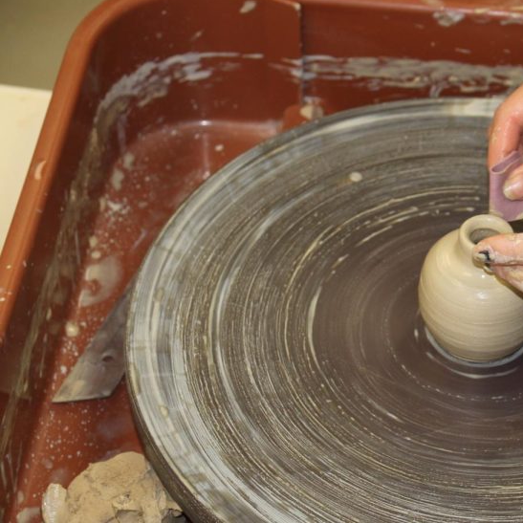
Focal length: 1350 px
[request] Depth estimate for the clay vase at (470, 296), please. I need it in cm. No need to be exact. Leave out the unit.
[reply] 68
